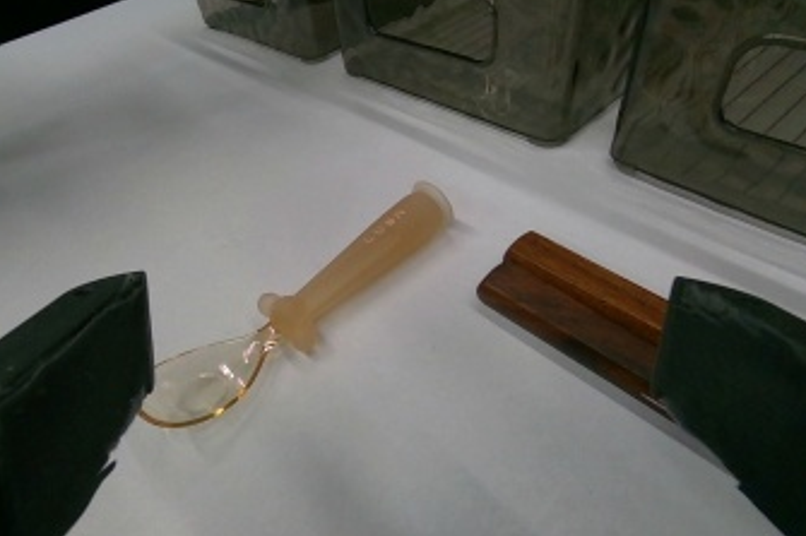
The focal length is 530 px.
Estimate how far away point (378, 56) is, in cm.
28.5
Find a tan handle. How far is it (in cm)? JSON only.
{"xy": [407, 227], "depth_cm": 19.2}
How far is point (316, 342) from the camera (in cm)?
17.8
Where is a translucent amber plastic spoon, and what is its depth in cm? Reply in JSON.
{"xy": [205, 378], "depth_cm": 17.5}
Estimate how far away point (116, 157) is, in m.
0.294
